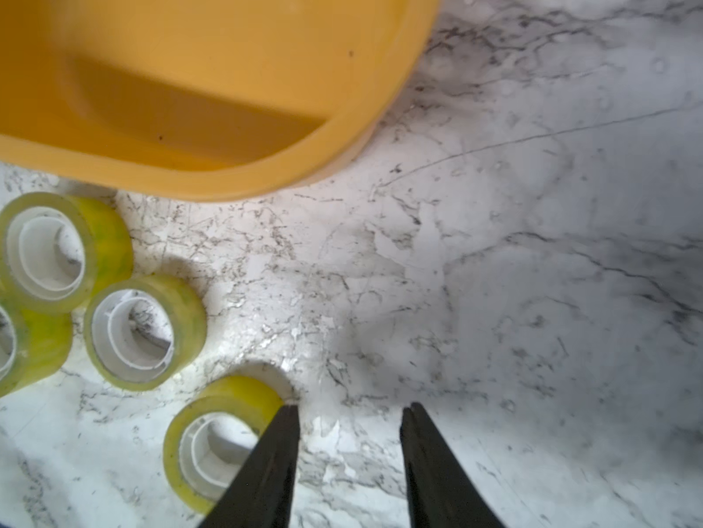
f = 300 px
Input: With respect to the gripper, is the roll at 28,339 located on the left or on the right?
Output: left
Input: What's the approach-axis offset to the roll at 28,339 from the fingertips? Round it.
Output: about 3 cm
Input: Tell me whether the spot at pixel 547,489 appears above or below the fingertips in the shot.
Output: below
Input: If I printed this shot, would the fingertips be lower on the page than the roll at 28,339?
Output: yes
